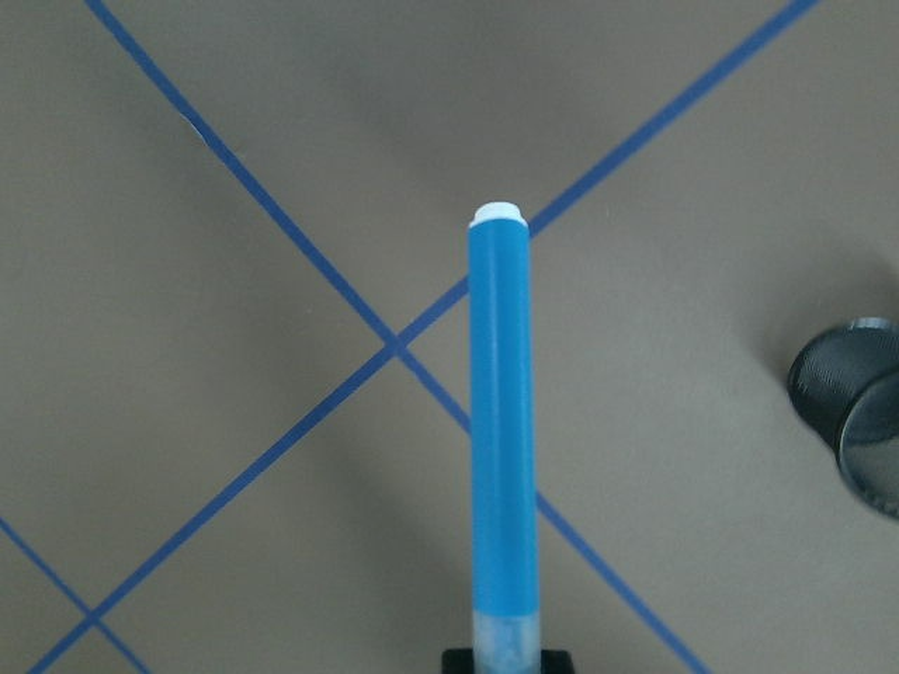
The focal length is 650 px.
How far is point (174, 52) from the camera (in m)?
0.44
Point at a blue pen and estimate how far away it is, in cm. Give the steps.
Position in the image: (503, 490)
Edge pixels: (472, 438), (532, 437)
Apparent size = sqrt((532 - 472)^2 + (438 - 437)^2) = 60 px
Real size ≈ 1.3 cm
Distance from the camera = focal length * real size / apparent size = 650 * 1.3 / 60 = 14.1 cm
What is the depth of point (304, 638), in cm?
51.4
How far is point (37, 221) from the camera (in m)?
0.48
